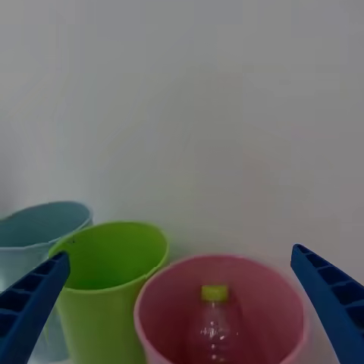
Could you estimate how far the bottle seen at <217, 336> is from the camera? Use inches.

Around 14.0in.

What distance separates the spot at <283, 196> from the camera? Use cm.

That's 39.2cm.

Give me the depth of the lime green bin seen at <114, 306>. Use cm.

Estimated at 33.6cm.

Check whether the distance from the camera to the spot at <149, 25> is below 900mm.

Yep

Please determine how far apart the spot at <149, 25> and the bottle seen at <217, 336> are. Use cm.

42.9cm or so.

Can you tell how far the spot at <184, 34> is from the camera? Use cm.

Roughly 40.5cm.

